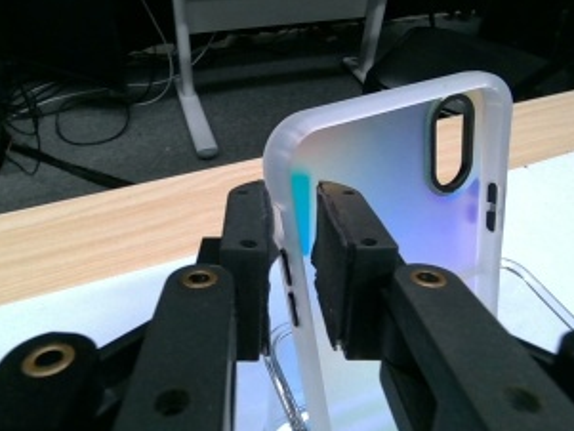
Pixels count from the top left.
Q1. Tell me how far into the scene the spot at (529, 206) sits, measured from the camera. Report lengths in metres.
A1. Around 0.29m.

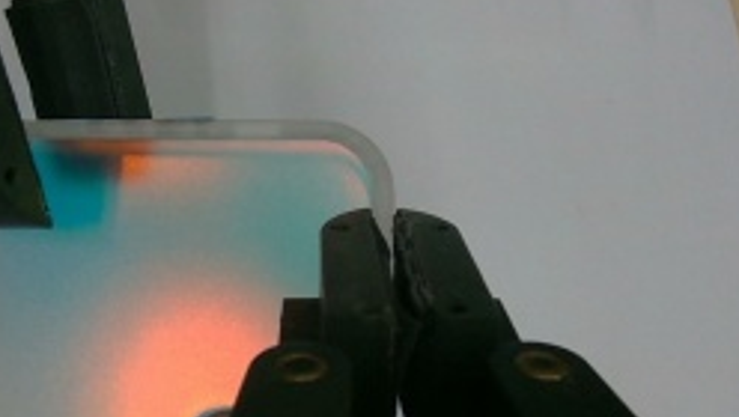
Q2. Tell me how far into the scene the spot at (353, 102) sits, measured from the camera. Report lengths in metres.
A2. Around 0.27m.

